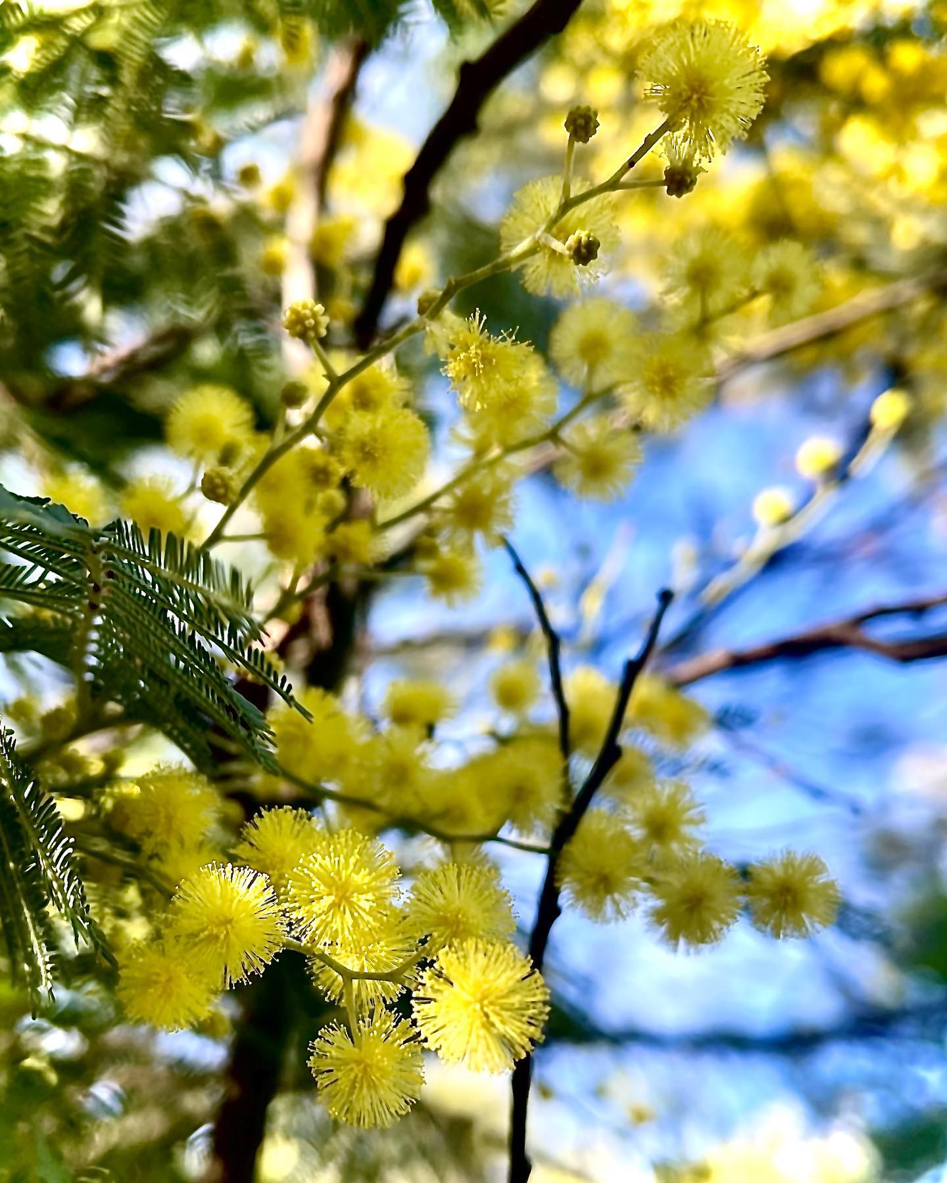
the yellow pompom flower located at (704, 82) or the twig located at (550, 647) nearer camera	The yellow pompom flower.
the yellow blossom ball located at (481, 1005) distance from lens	145 mm.
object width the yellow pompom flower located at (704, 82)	12 mm.
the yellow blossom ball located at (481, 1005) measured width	11 mm.
